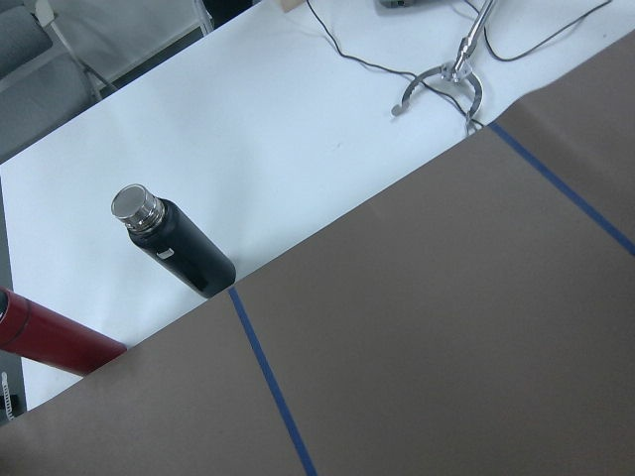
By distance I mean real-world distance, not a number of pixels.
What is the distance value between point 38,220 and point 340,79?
0.565 m

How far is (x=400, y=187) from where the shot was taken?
52.4cm

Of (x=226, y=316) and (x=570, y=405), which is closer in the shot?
(x=570, y=405)

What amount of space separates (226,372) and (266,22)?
2.368 feet

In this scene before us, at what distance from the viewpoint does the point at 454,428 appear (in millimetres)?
394

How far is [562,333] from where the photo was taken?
40.5 centimetres

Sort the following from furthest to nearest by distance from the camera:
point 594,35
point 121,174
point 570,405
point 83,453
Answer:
point 121,174, point 594,35, point 83,453, point 570,405

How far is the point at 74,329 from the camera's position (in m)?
0.516

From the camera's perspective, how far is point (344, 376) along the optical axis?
0.440 m

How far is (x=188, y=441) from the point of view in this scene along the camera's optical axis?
45.4 centimetres

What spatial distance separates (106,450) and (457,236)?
423mm

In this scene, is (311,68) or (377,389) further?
(311,68)

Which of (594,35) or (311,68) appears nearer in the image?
(594,35)

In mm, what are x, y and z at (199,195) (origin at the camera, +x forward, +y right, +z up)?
(717, -183, 70)

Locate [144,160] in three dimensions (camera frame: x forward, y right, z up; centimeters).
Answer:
(79.4, -29.8, 13.9)

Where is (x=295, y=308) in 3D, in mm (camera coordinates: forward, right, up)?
(487, -24, -72)

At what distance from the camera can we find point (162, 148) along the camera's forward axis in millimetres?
799

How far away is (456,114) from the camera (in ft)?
2.207

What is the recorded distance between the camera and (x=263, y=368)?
46.6 centimetres

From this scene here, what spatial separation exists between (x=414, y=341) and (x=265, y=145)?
42.8 cm

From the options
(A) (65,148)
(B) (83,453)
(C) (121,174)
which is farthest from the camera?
(A) (65,148)

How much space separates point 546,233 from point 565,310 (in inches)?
3.15

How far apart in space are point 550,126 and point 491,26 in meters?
0.334
